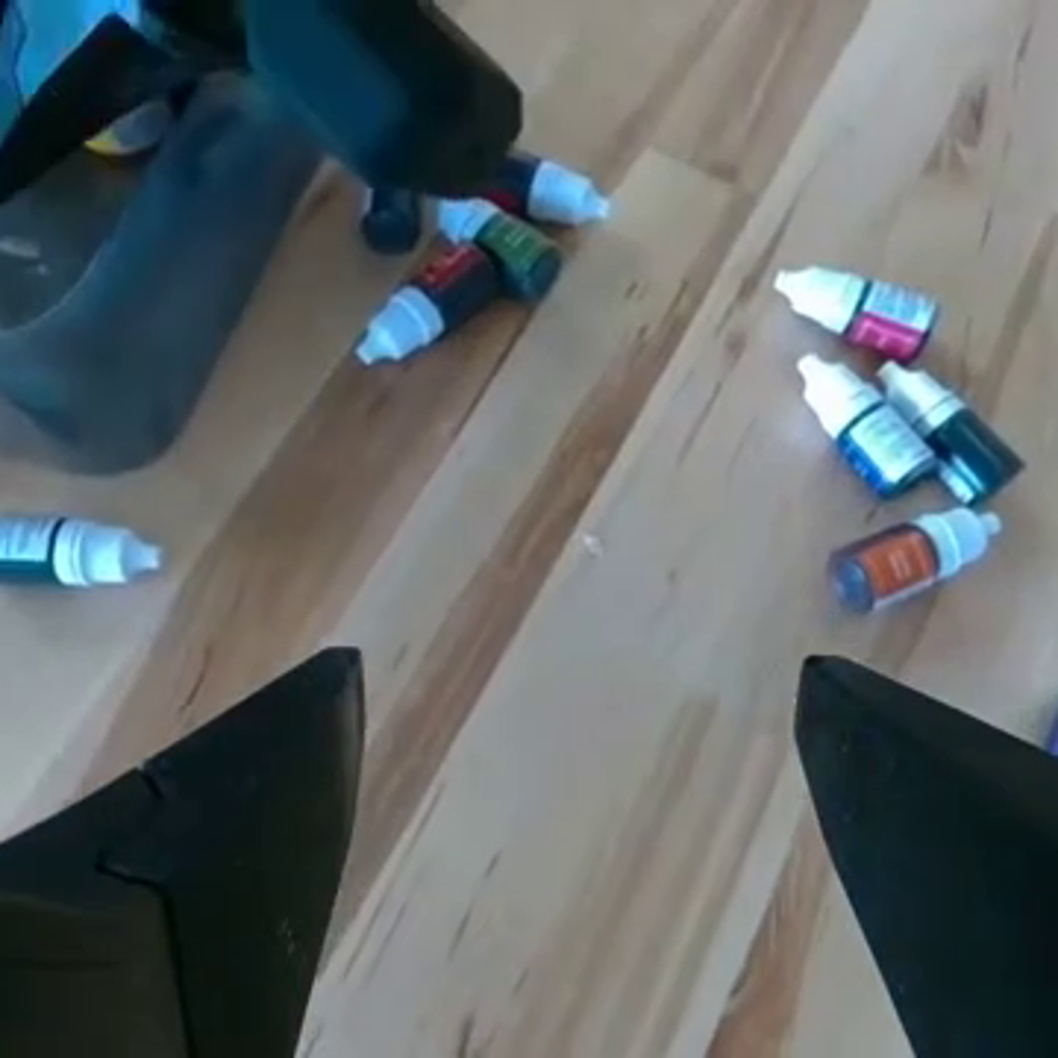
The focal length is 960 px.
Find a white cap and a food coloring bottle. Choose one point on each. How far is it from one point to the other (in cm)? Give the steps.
White cap: at (821, 292), depth ≈ 28.9 cm
Food coloring bottle: at (889, 454), depth ≈ 26.5 cm
Difference in the image plane ≈ 5.2 cm
Depth difference = 28.9 - 26.5 = 2.4 cm
Straight-line distance = sqrt(difference in the image plane^2 + depth difference^2) = sqrt(5.2^2 + 2.4^2) = 5.7 cm
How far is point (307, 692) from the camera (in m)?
0.092
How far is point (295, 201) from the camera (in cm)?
31.1
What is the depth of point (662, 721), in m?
0.252
